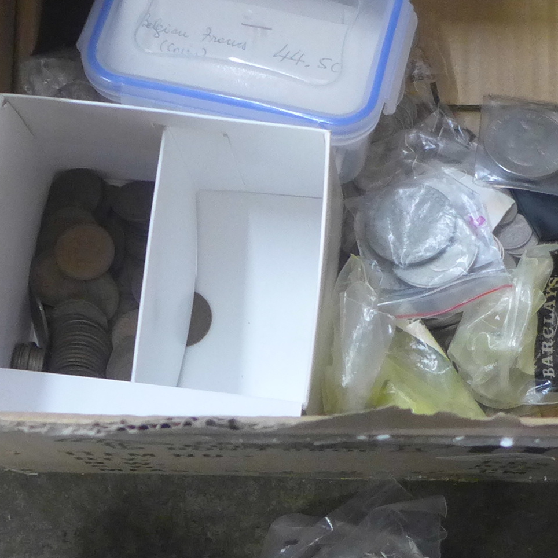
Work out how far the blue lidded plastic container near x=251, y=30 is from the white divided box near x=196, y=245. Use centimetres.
The 3D distance between the blue lidded plastic container near x=251, y=30 and the white divided box near x=196, y=245 comes to 9.6 centimetres.

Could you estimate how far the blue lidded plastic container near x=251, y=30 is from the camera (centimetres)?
From where the picture was taken, the blue lidded plastic container near x=251, y=30 is about 58.6 centimetres away.

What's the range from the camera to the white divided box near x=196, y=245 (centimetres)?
The camera sees the white divided box near x=196, y=245 at a depth of 61.8 centimetres.

